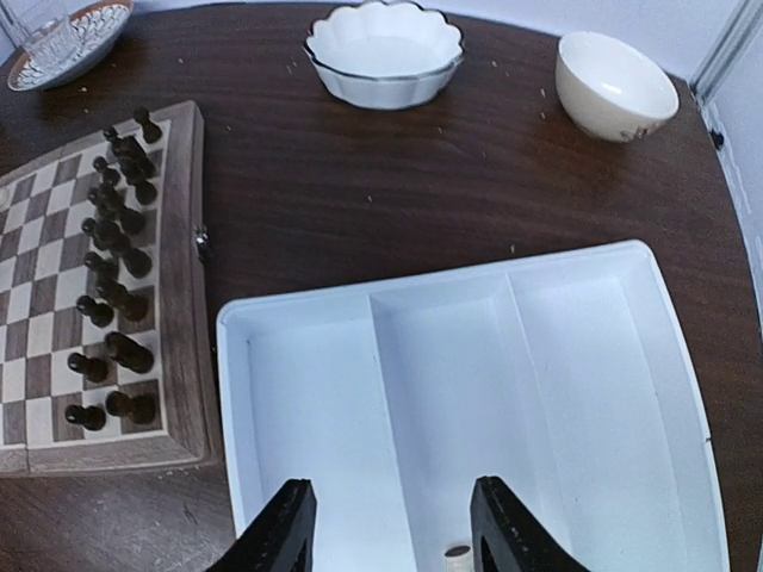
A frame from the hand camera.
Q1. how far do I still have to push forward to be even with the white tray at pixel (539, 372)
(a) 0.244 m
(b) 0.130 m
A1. b

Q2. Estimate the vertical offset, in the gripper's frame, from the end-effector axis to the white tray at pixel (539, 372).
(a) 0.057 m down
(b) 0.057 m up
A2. a

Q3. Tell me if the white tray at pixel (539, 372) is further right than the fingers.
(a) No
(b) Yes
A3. b

